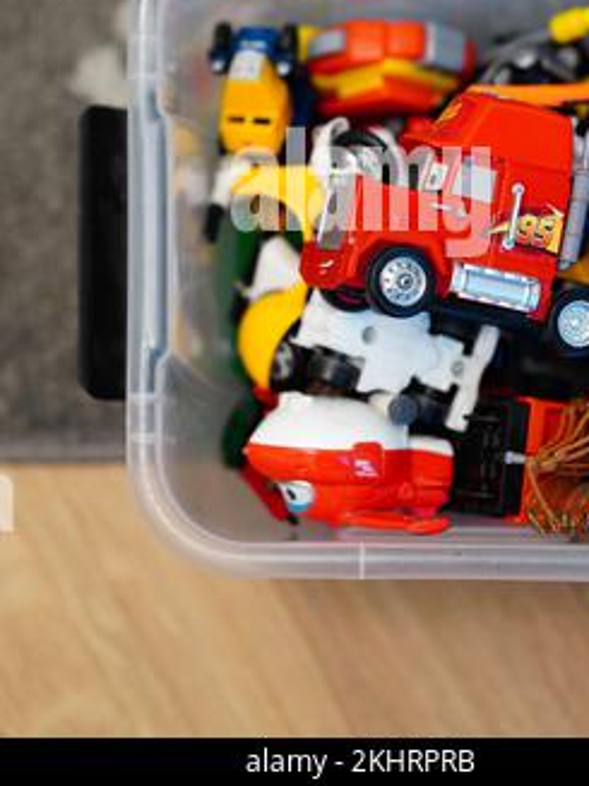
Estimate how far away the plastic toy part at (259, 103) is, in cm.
95.6
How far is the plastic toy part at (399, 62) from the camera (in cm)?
97.2
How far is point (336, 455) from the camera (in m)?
0.926
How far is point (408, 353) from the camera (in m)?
0.929
